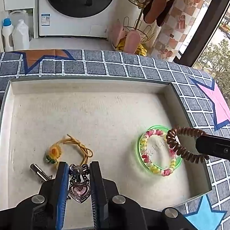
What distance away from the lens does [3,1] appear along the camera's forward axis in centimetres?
83.5

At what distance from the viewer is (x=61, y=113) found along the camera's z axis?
24.8 centimetres

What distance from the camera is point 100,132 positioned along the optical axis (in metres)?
0.250

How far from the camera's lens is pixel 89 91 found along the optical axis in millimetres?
286

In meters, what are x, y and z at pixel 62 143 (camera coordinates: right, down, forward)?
(-0.072, 0.038, 0.221)

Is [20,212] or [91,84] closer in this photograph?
[20,212]

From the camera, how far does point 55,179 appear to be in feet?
0.300

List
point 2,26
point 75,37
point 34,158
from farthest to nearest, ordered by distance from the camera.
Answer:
1. point 75,37
2. point 2,26
3. point 34,158

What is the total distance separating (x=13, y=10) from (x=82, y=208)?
139.7 centimetres

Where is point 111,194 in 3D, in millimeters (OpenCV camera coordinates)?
(0, 44, 86)

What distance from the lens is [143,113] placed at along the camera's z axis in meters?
0.297

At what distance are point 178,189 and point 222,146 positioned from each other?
12.5cm

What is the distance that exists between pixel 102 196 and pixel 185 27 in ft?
3.532

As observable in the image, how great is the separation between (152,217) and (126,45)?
1317mm

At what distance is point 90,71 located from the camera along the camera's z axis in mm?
322

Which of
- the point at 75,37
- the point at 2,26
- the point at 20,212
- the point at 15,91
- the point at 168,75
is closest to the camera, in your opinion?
the point at 20,212

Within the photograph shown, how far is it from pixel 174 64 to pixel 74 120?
1.037ft

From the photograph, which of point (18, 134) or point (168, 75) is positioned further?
point (168, 75)

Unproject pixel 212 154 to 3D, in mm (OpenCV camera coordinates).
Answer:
(104, 38, 154)

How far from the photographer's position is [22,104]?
0.782 feet

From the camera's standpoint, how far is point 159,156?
25.6cm

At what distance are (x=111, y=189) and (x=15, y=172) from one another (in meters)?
0.156

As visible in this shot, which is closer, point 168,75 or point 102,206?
point 102,206
